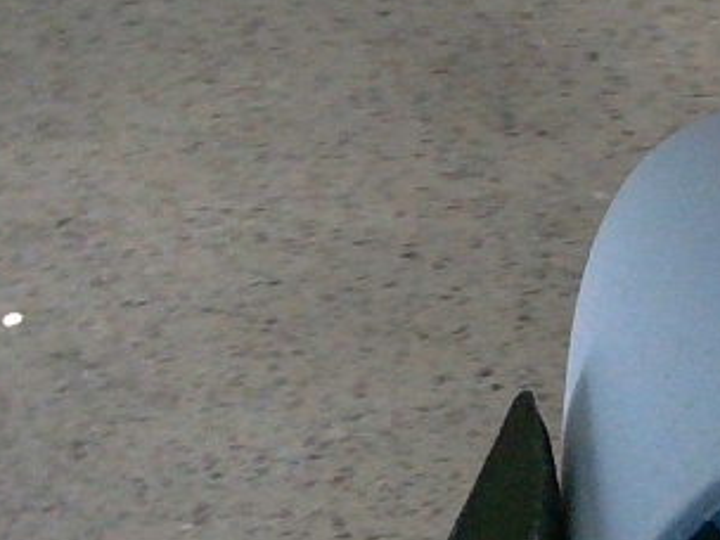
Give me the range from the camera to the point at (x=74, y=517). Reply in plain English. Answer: Roughly 30.9 centimetres from the viewpoint.
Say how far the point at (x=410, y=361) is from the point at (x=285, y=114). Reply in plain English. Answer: Straight line: 8.2 centimetres.
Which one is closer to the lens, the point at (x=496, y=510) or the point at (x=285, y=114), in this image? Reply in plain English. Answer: The point at (x=496, y=510) is in front.
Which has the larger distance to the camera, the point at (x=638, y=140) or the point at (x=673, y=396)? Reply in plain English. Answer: It's the point at (x=638, y=140).
